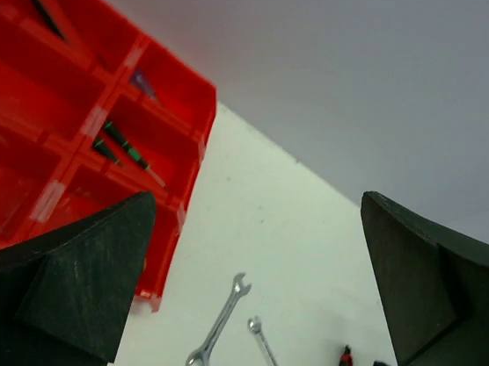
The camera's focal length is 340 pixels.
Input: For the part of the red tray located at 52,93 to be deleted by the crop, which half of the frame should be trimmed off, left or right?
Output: left
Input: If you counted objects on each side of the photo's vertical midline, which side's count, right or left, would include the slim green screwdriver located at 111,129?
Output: left
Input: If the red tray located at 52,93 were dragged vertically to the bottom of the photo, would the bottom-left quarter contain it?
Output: yes
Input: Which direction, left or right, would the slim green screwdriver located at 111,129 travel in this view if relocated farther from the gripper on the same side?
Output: left
